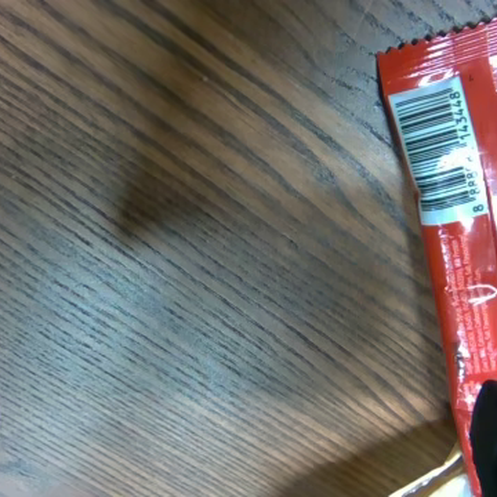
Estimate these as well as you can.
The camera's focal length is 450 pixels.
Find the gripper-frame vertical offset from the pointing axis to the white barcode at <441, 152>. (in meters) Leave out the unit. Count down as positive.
-0.046

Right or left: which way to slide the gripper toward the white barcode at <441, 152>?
right

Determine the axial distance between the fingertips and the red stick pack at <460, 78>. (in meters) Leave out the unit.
0.037

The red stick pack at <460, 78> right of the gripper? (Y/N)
Y

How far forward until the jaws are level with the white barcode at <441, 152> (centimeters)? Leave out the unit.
3.4

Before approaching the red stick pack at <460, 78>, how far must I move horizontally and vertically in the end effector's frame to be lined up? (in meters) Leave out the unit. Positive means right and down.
(0.054, -0.063)

